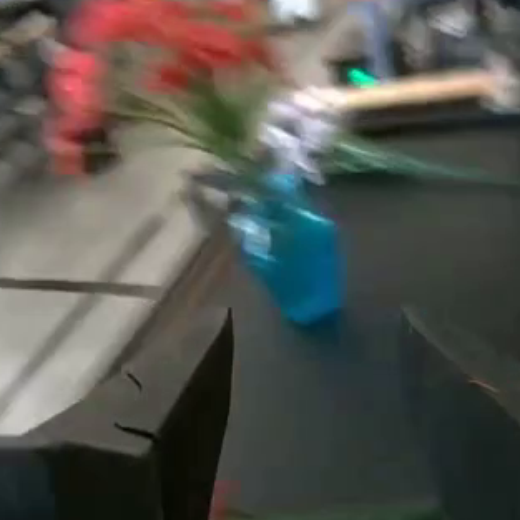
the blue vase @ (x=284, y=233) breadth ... 78 mm
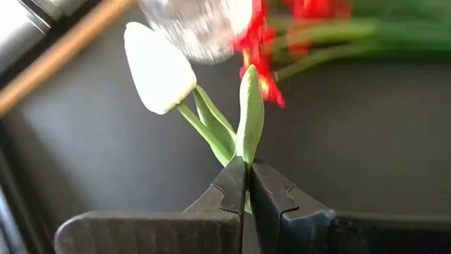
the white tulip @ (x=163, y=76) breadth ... 26 mm
